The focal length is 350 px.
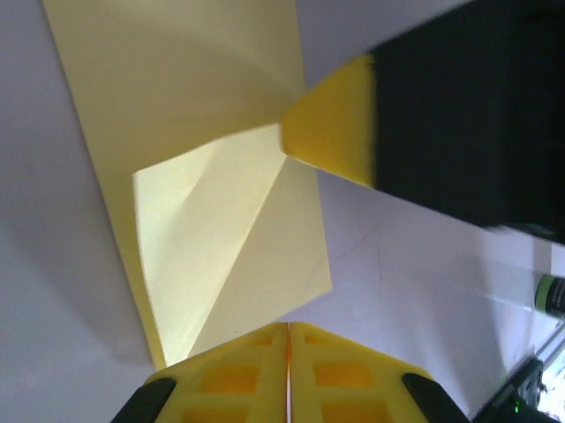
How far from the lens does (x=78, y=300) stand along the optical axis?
0.396 ft

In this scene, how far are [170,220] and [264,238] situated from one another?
0.149 feet

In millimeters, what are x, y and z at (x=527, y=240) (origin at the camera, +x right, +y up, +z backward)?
(256, -31, -360)

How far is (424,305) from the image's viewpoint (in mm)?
257

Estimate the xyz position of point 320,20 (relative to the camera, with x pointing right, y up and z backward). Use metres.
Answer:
(0.018, 0.091, -0.165)

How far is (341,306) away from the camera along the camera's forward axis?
202mm

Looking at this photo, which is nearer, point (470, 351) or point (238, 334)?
point (238, 334)

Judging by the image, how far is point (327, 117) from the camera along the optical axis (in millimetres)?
96

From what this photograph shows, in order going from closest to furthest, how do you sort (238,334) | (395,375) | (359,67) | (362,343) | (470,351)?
(395,375), (359,67), (238,334), (362,343), (470,351)

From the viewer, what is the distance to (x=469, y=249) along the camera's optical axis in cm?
28.5

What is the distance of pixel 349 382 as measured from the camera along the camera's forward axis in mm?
72

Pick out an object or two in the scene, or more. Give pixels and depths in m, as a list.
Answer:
- yellow sheet (177,79): 0.130 m

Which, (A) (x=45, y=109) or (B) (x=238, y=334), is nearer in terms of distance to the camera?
(A) (x=45, y=109)

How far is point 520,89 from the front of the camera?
0.078 meters

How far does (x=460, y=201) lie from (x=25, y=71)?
128mm

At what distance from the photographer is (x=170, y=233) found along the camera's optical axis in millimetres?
137

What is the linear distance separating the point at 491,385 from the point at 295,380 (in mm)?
397

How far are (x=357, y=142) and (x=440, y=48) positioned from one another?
1.11 inches
